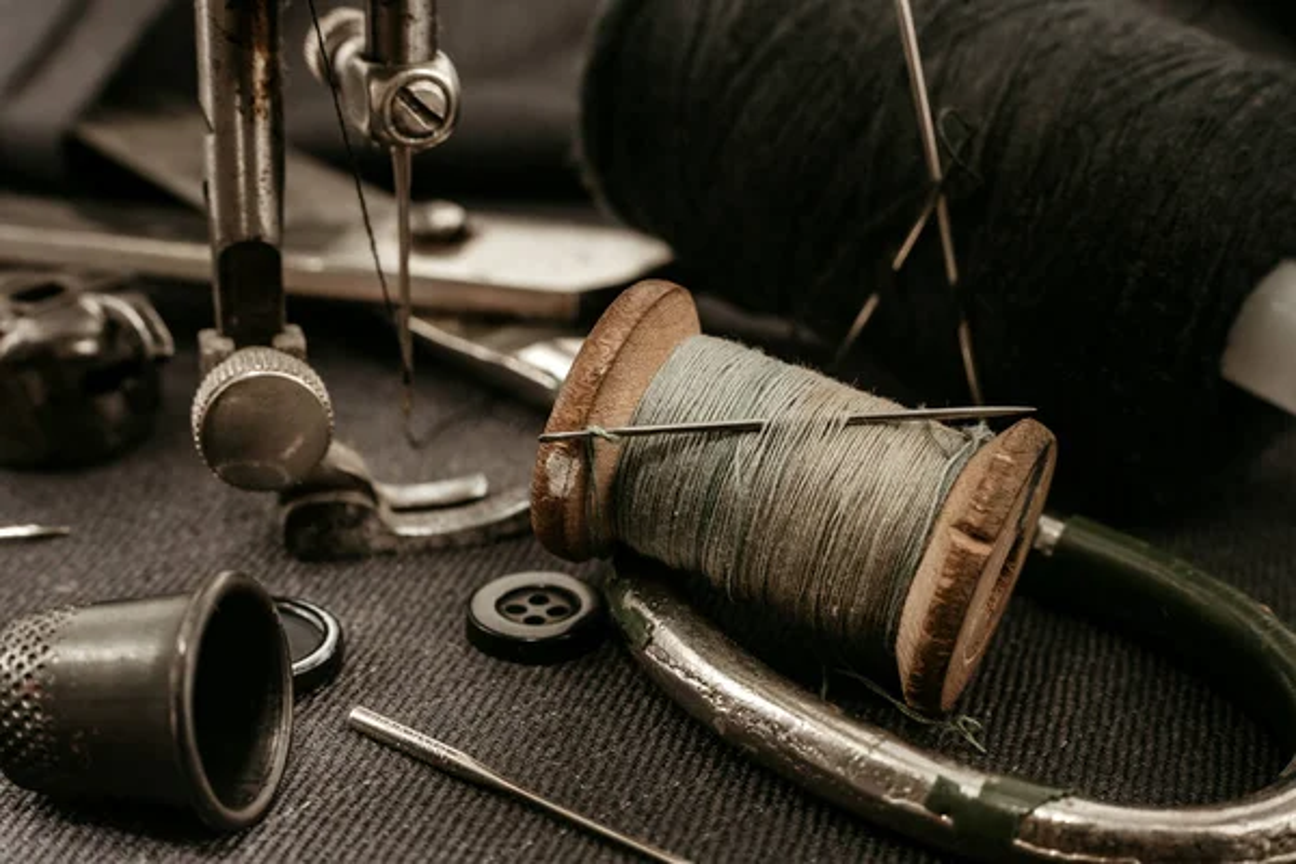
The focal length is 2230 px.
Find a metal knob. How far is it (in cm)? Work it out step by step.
Location: (262, 420)
Edge pixels: (249, 348), (275, 489)
Size in pixels = √((275 - 249)² + (489 - 348)²) = 143 px
Real size ≈ 1.2 cm
Depth = focal length · real size / size in pixels = 2230 · 1.2 / 143 = 18.7 cm
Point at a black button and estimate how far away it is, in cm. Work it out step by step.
Location: (536, 618)
Edge pixels: (467, 618), (603, 616)
Size in pixels = √((603 - 467)² + (618 - 616)²) = 136 px
Real size ≈ 1.1 cm
Depth = focal length · real size / size in pixels = 2230 · 1.1 / 136 = 18.0 cm
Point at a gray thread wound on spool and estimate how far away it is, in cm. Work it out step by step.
Location: (787, 493)
Edge pixels: (636, 420), (921, 554)
Size in pixels = √((921 - 636)² + (554 - 420)²) = 315 px
Real size ≈ 2.4 cm
Depth = focal length · real size / size in pixels = 2230 · 2.4 / 315 = 17.0 cm
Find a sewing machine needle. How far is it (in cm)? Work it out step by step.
Location: (405, 273)
Edge pixels: (400, 147), (407, 433)
Size in pixels = √((407 - 400)² + (433 - 147)²) = 286 px
Real size ≈ 2.4 cm
Depth = focal length · real size / size in pixels = 2230 · 2.4 / 286 = 18.7 cm
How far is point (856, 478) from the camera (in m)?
0.169
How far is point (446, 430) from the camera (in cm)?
23.0
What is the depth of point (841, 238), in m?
0.215
